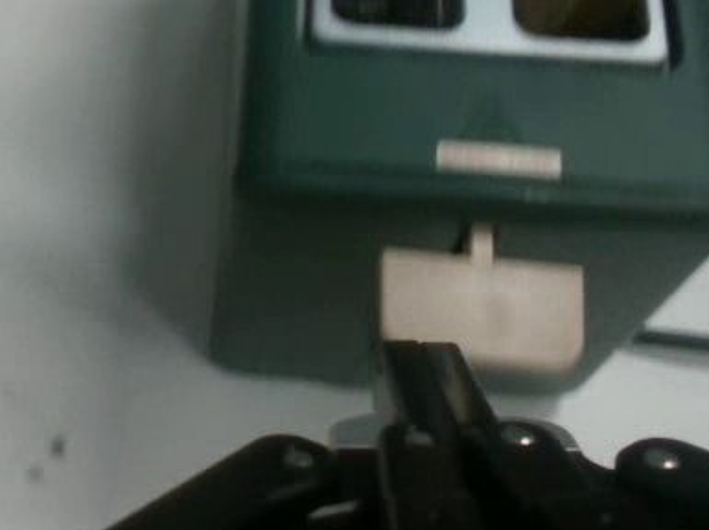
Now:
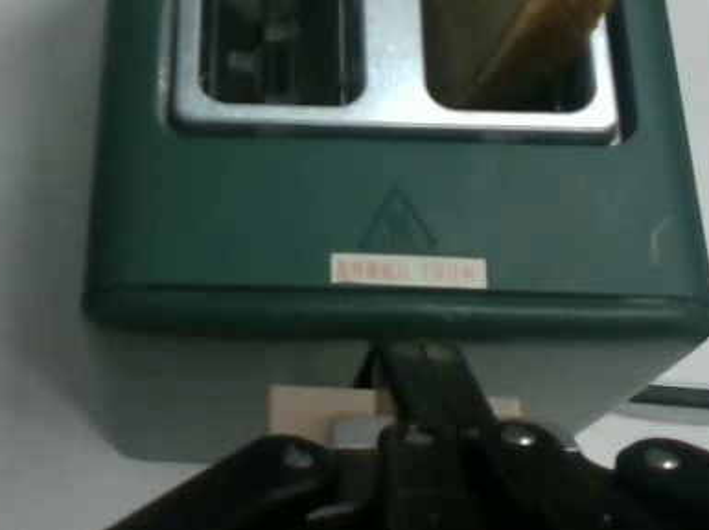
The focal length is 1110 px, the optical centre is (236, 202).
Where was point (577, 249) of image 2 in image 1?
[634, 148]
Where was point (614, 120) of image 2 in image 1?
[664, 54]
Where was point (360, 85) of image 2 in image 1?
[459, 18]
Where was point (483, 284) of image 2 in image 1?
[558, 171]
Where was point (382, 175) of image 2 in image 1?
[477, 85]
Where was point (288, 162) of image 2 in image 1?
[401, 72]
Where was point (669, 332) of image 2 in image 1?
[705, 221]
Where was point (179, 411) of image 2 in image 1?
[286, 299]
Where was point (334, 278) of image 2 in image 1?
[439, 161]
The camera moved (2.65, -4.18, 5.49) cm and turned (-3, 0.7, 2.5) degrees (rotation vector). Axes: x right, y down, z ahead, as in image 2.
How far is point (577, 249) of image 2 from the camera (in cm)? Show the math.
In image 1: (634, 148)
Lens distortion: small
With the camera's turn undone = (634, 148) rotated by (3, -0.7, -2.5) degrees = (616, 73)
Shift in y = 73 − 249 = -176 px
Pixels from centre = 73 − 202 = -129 px
Depth = (focal length × move down − pixels from centre × move ahead) ÷ shift = (1110 × (-4.18) − (-129) × 5.49) ÷ (-176) = (-4639.8 − (-708.21)) ÷ (-176) = -3931.59 ÷ (-176) = 22.3 cm
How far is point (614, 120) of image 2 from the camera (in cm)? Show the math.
In image 1: (664, 54)
Lens distortion: small
With the camera's turn undone = (664, 54) rotated by (3, -0.7, -2.5) degrees = (644, -23)
Shift in y = -23 − 120 = -143 px
Pixels from centre = -23 − 202 = -225 px
Depth = (focal length × move down − pixels from centre × move ahead) ÷ shift = (1110 × (-4.18) − (-225) × 5.49) ÷ (-143) = (-4639.8 − (-1235.25)) ÷ (-143) = -3404.55 ÷ (-143) = 23.8 cm
